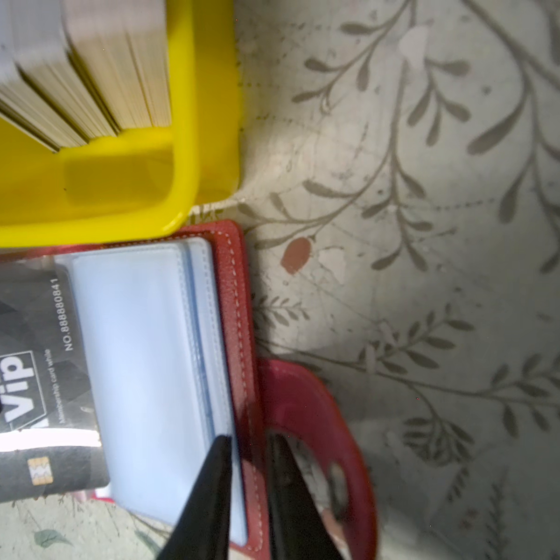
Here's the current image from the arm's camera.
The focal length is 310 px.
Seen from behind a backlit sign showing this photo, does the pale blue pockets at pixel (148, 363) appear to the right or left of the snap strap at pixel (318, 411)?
right
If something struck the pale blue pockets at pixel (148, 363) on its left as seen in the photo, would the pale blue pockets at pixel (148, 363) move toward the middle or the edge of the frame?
the middle
